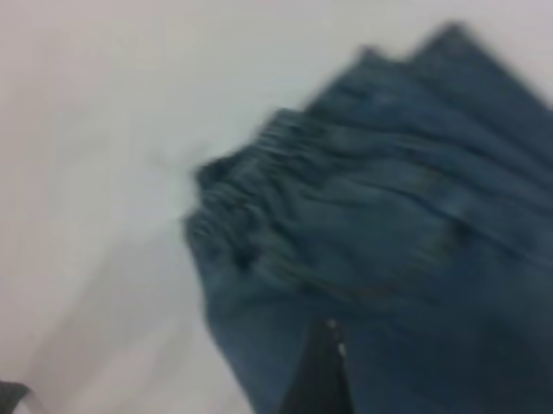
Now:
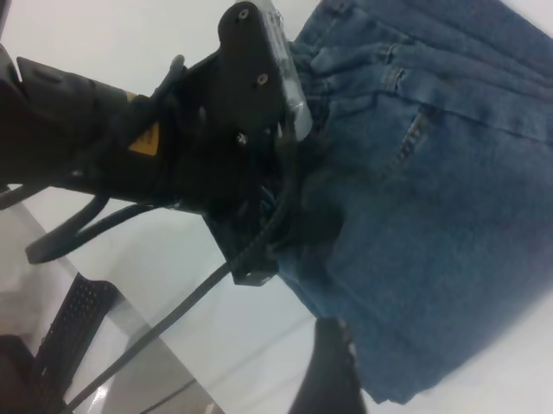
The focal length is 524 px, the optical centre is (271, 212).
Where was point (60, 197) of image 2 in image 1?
out of view
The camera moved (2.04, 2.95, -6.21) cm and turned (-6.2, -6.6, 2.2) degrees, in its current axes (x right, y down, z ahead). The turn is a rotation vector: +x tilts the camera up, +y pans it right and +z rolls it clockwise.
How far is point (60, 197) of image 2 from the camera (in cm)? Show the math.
In image 1: out of view, so can't triangulate
Estimated depth ≈ 65.6 cm
